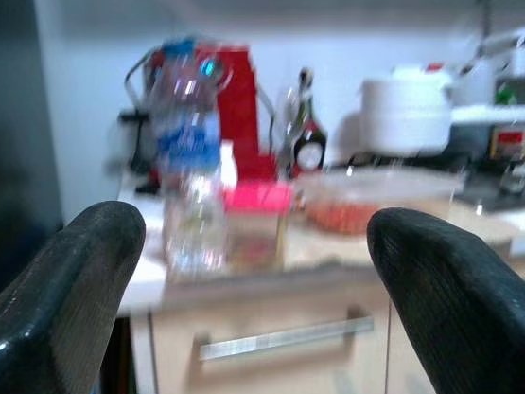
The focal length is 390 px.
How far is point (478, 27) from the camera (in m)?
1.067
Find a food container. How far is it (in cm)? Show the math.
Position in the image: (256, 208)
Opposite edges: (228, 228), (287, 225)
Apparent span = sqrt((287 - 228)^2 + (228 - 225)^2) = 59 px
Actual span ≈ 5.7 cm
Depth = focal length * actual span / apparent span = 390 * 5.7 / 59 = 37.7 cm
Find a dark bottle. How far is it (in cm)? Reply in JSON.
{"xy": [309, 145], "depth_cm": 88.5}
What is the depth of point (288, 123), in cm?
89.3
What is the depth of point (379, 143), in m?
0.856
